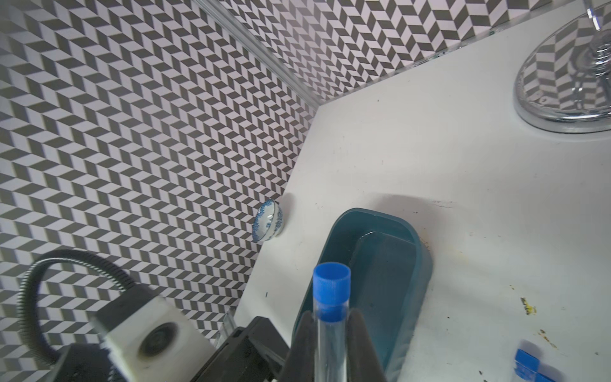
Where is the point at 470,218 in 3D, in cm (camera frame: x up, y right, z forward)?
(-2.2, 19.4, 27.2)

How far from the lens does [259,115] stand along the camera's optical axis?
2.214ft

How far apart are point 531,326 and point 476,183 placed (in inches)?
6.09

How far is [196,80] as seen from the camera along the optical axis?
56.7 centimetres

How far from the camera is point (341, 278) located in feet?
0.274

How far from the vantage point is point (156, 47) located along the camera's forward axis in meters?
0.511

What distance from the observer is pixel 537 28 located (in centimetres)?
30.0

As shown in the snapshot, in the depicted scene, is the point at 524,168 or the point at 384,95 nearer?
the point at 524,168

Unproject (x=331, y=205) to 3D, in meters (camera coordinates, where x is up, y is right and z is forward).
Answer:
(-0.014, 0.032, 0.487)

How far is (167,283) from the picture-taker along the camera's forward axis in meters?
0.574

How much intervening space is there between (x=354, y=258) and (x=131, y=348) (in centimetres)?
31.2

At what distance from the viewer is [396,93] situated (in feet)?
1.526

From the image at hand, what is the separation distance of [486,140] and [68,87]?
76.6 cm

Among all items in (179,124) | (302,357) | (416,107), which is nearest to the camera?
(302,357)

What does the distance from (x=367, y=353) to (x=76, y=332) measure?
732 millimetres

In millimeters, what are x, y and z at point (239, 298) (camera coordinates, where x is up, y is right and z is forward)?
(-298, -252, 687)

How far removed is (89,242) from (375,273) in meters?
0.619

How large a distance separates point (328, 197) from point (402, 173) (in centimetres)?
18.2

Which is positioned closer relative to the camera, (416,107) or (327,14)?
(416,107)

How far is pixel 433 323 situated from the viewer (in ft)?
0.856

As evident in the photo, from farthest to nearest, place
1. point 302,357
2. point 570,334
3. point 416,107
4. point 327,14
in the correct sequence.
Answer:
point 327,14
point 416,107
point 570,334
point 302,357

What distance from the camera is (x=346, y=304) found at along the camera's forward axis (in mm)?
87

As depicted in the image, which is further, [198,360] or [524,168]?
[524,168]
